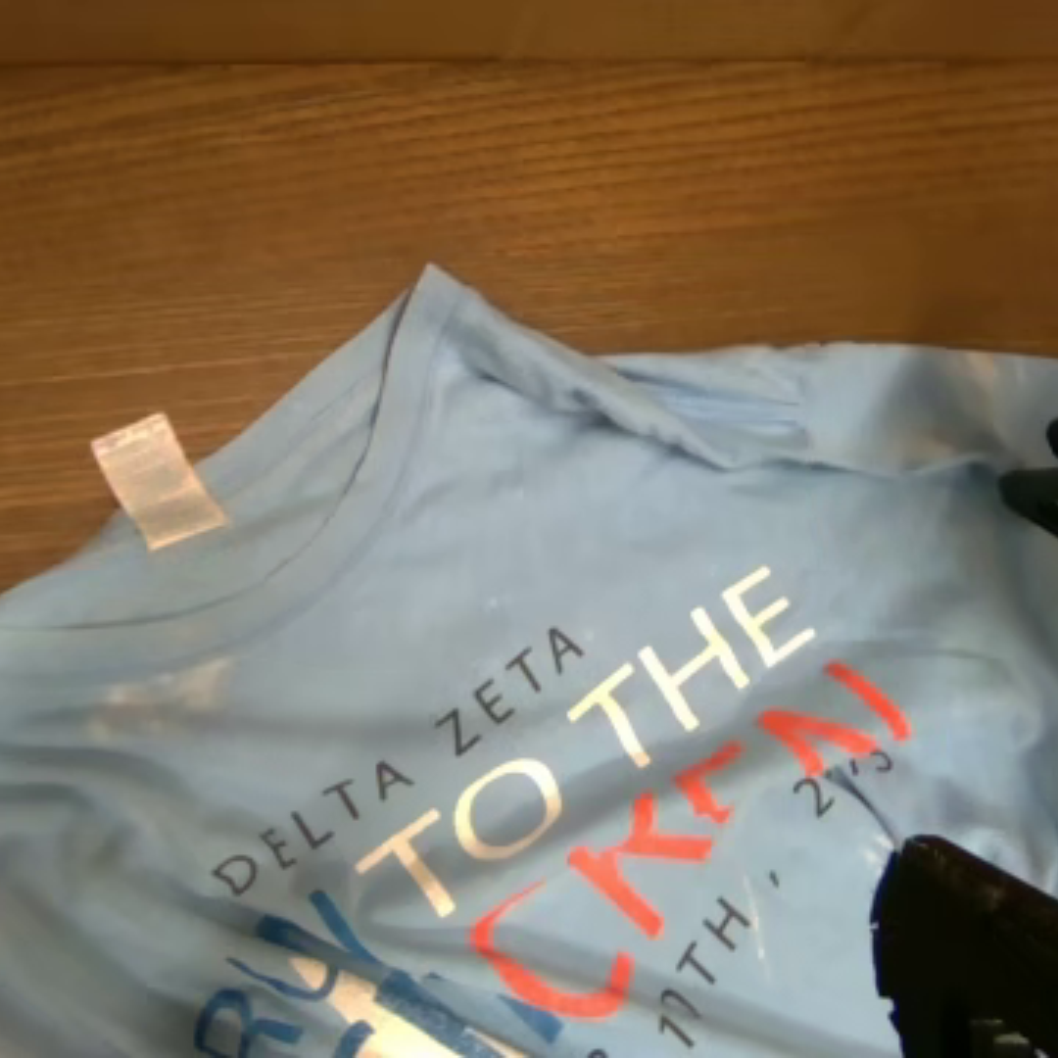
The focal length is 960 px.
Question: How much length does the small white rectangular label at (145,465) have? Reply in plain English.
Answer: Around 4.4 cm long.

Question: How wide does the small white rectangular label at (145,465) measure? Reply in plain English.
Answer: I'd put it at 2.6 cm.

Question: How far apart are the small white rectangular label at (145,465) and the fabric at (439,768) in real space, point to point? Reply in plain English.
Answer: Best guess: 14.2 cm.

